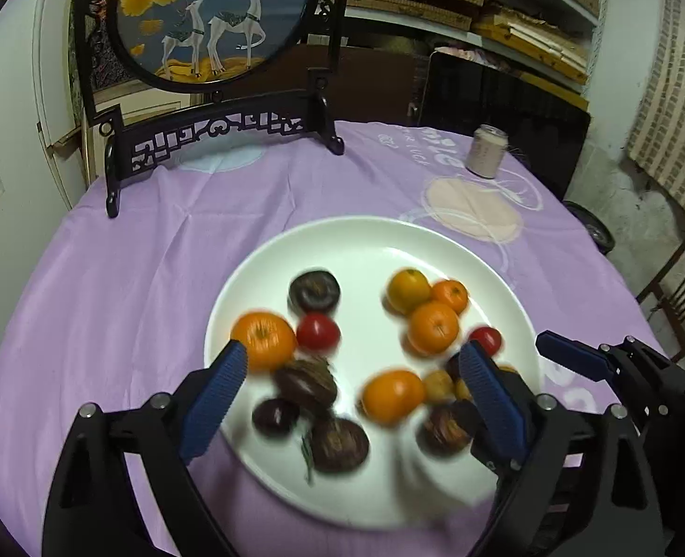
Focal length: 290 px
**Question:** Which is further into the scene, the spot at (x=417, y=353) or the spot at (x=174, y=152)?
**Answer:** The spot at (x=174, y=152).

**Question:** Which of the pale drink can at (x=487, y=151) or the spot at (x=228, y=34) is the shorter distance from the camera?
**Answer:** The spot at (x=228, y=34).

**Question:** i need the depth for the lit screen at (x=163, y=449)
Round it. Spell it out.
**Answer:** No lit screen in this image.

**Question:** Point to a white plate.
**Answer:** (x=376, y=237)

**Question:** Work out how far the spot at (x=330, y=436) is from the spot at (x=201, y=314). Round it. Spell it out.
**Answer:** Fifteen centimetres.

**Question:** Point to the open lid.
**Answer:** No open lid visible.

